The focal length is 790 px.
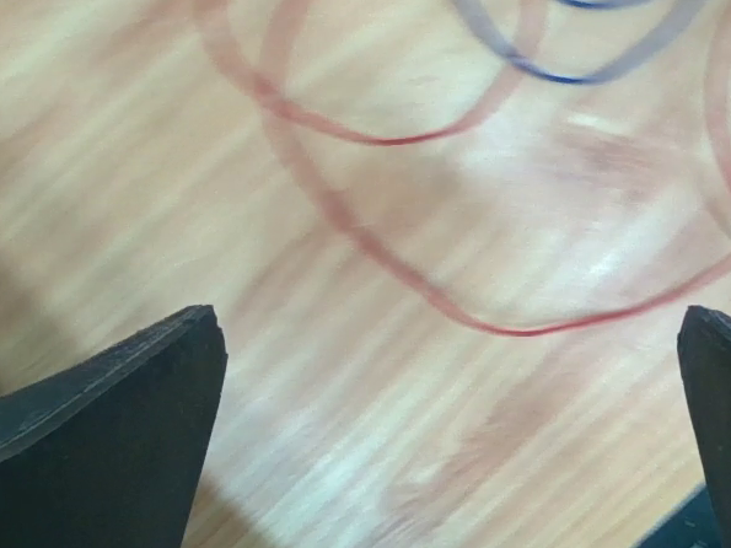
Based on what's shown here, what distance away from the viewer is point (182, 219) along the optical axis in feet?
0.938

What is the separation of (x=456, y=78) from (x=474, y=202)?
44 mm

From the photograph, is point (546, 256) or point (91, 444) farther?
point (546, 256)

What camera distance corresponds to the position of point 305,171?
0.921 feet

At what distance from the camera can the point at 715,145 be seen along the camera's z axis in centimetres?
26.8

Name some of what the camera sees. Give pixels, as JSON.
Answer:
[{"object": "loose dark-blue cable", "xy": [565, 78]}, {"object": "loose red cable", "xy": [587, 321]}]

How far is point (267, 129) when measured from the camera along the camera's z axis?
28.0cm

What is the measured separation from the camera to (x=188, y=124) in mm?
282

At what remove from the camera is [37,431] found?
94 mm

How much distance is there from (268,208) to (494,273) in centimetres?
8.3

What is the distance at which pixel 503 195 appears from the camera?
276 mm

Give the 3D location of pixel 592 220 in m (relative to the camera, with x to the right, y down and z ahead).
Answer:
(0.081, -0.019, 0.275)

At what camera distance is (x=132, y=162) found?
28.5cm

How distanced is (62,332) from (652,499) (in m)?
0.221

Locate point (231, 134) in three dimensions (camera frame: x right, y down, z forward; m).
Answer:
(-0.046, -0.049, 0.281)

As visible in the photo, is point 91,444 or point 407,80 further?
point 407,80

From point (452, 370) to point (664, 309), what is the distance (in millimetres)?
79
